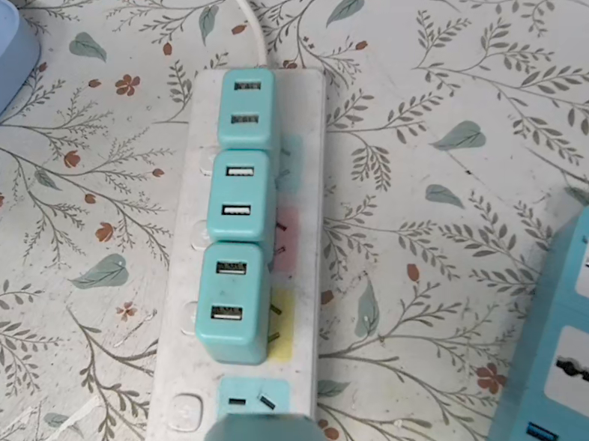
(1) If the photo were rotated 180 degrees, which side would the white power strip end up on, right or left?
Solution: Right.
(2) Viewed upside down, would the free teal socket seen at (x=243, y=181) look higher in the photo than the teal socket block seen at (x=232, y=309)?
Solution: No.
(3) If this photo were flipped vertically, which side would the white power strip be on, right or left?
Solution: Left.
